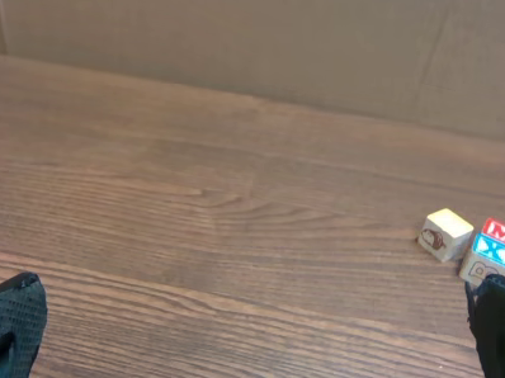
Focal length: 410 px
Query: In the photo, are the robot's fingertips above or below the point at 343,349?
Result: above
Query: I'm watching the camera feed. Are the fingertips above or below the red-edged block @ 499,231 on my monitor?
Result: below
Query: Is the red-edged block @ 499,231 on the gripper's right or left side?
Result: right
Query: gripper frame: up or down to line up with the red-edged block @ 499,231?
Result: down
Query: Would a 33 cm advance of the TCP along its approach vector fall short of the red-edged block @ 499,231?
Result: no
